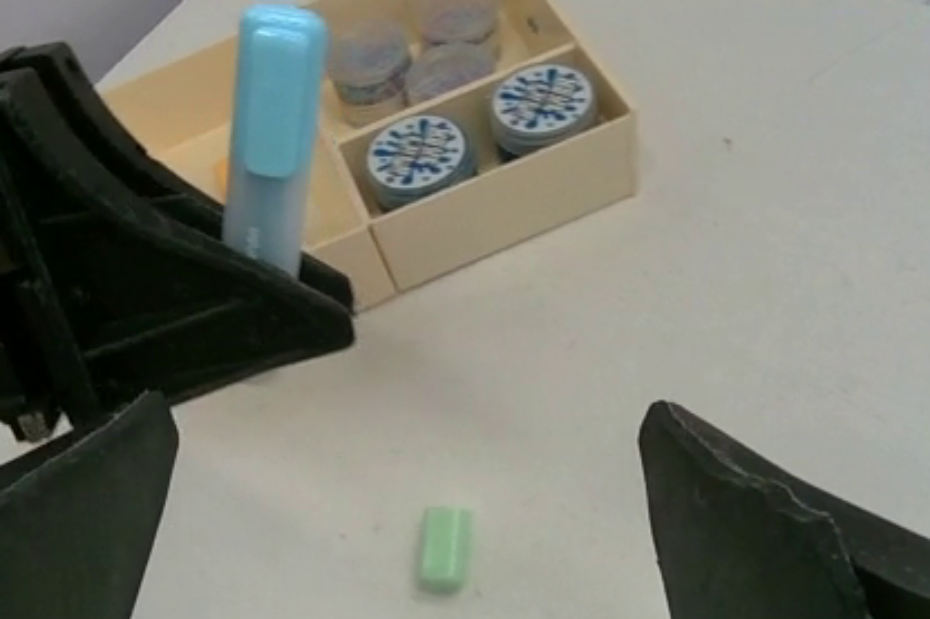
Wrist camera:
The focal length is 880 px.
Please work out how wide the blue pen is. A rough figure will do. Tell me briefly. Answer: About 2cm.
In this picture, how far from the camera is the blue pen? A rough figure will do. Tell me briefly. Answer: The depth is 25cm.
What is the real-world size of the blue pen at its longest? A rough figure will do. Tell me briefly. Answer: It measures roughly 7cm.
